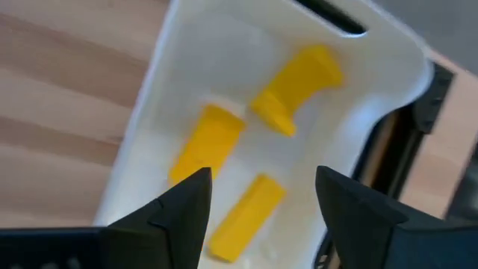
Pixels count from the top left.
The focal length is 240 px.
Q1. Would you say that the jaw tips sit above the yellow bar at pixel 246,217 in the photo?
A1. yes

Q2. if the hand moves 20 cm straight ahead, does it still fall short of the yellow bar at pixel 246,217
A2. no

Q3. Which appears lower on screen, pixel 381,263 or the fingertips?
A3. pixel 381,263

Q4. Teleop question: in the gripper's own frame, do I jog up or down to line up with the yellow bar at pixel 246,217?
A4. down

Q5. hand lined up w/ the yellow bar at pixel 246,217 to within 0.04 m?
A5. no

